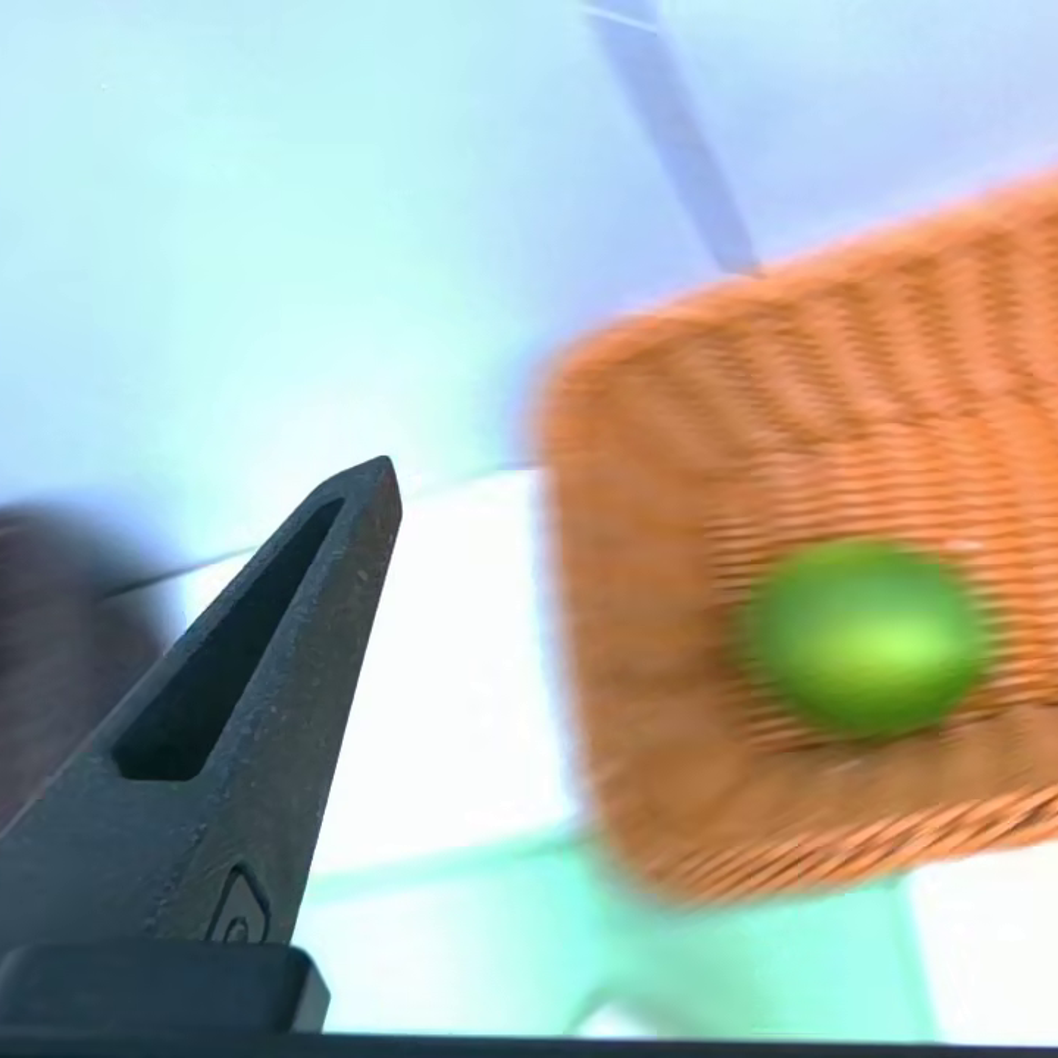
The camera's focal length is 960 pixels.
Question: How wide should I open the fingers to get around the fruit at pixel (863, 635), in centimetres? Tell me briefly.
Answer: Maybe 8.5cm.

